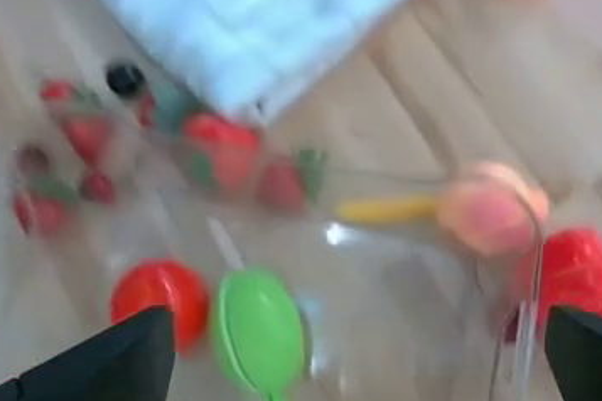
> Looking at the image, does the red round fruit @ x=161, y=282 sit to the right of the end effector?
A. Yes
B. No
B
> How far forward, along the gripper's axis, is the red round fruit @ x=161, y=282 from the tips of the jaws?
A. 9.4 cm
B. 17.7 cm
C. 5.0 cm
B
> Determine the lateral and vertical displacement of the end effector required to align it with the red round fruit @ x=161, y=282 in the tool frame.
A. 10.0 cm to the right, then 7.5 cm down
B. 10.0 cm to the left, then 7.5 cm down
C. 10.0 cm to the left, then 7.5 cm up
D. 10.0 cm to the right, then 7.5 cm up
B
